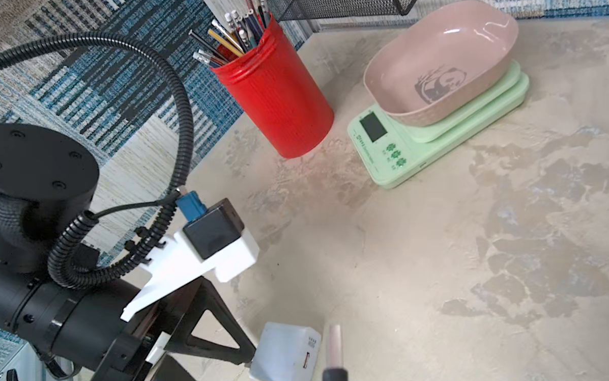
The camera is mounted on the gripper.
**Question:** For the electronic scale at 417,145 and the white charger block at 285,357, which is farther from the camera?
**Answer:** The electronic scale.

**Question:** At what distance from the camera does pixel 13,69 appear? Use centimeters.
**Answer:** ~59.7 cm.

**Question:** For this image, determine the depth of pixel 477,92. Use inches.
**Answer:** ~12.7 in.

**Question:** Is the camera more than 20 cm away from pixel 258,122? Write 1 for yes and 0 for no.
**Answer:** 1

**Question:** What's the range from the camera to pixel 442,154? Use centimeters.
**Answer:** ~36.0 cm.

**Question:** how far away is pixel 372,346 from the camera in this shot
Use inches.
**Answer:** ~11.3 in.

